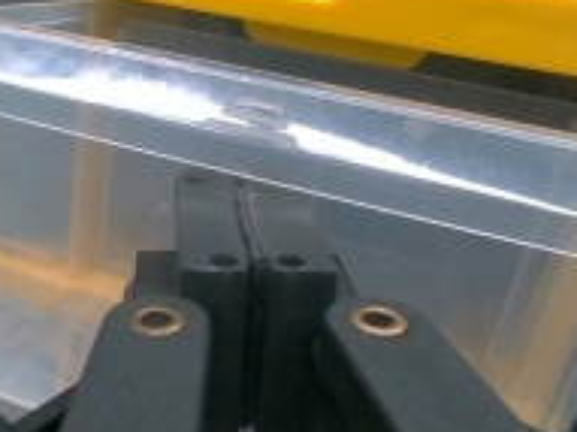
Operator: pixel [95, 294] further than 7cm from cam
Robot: yes
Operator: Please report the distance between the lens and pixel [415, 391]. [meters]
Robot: 0.07m
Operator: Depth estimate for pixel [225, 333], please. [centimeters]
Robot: 9cm
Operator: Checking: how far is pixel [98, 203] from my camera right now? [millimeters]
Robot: 132mm
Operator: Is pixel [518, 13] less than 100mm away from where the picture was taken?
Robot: no
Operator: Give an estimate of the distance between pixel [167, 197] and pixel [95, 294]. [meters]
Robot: 0.03m
